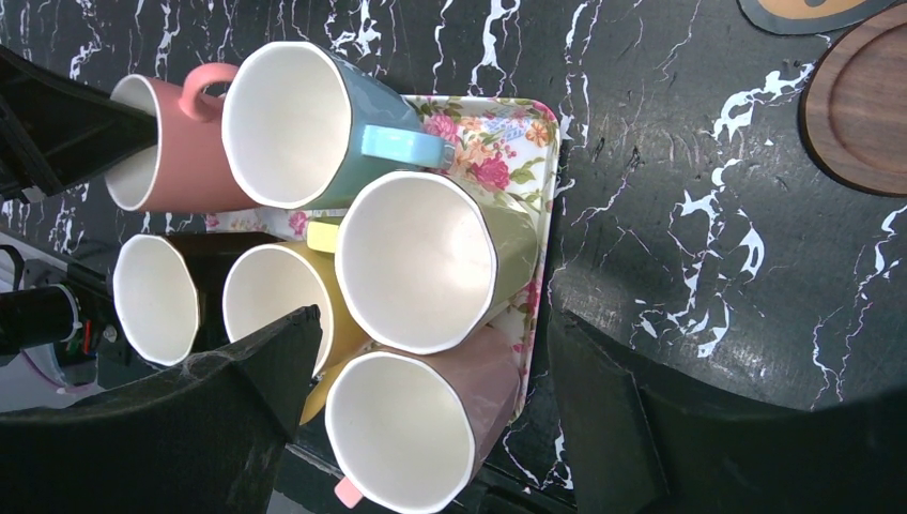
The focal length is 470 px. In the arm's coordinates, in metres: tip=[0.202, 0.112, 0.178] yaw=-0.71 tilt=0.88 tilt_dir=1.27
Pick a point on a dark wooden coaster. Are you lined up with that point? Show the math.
Dark wooden coaster: at (855, 96)
Where the gripper would land if lowered straight down: (496, 290)
Offset right in the image ≈ 0.151 m
Offset up in the image ≈ 0.089 m
Image right, in the arm's axes = (cos(yaw), sin(yaw)) = (cos(-0.71), sin(-0.71)) = (0.758, -0.652)
Image up, in the arm's axes = (-sin(yaw), cos(yaw)) = (0.652, 0.758)
Move = offset right × image right + offset up × image up = 0.151 × (0.758, -0.652) + 0.089 × (0.652, 0.758) = (0.172, -0.031) m
Goal = tip + move = (0.202, 0.112) + (0.172, -0.031) = (0.374, 0.081) m
Distance to move = √(0.172² + (-0.031)²) = 0.175 m
Lined up (within 0.02 m)? 0.175 ≥ 0.02, so no
